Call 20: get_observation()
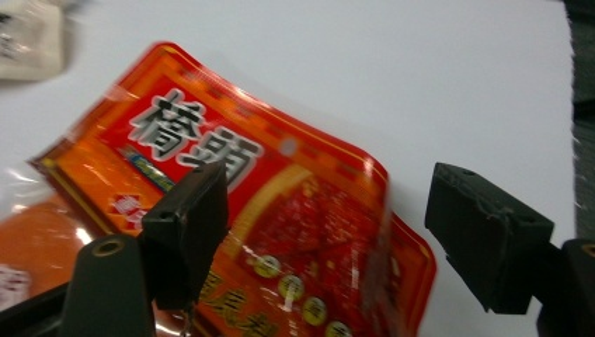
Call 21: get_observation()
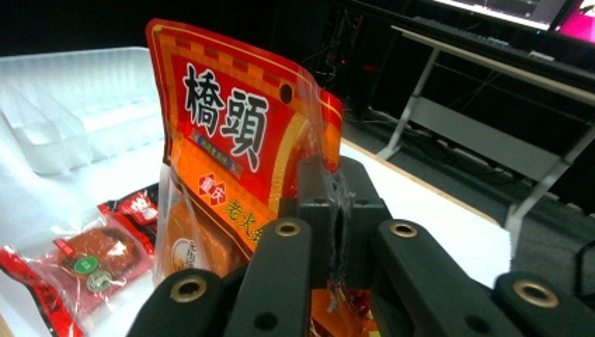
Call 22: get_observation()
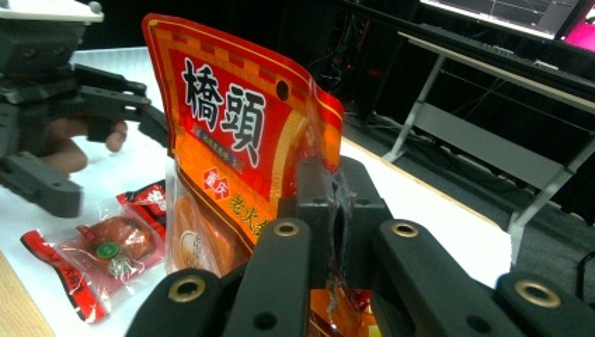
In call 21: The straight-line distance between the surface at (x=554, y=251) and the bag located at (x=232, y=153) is 187.7 centimetres.
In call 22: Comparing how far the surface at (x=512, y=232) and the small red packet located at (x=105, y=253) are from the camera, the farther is the surface at (x=512, y=232).
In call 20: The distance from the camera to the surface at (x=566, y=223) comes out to 13.2 centimetres.
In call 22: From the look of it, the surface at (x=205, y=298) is 5.3 centimetres from the camera.
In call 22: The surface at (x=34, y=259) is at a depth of 28.2 centimetres.
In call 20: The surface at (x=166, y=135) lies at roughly 14.1 centimetres from the camera.
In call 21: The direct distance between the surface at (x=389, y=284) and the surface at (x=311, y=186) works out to 3.3 centimetres.
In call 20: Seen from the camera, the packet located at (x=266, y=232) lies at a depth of 11.5 centimetres.
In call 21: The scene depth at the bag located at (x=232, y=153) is 13.2 centimetres.
